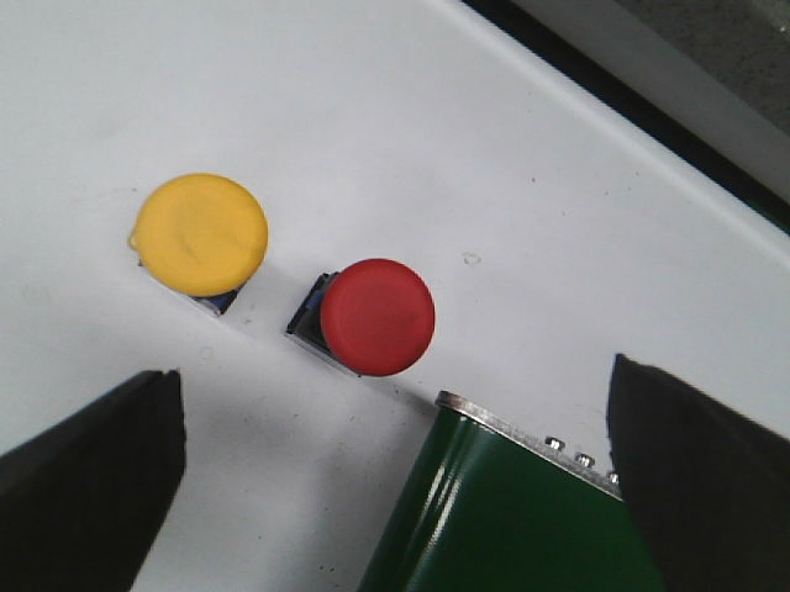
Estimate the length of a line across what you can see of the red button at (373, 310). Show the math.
Real span ≈ 3.8 cm
Edge pixels: (341, 364), (401, 264)
Span in the image = sqrt((401 - 341)^2 + (364 - 264)^2) = 117 px
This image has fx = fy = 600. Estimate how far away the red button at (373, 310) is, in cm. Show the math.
Depth = focal length * real span / span in the image = 600 * 3.8 / 117 = 19.5 cm
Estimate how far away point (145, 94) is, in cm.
25.7
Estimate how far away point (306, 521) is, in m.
0.25
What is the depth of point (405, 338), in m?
0.20
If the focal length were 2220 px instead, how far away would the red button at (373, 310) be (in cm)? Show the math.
Depth = focal length * real span / span in the image = 2220 * 3.8 / 117 = 72.1 cm
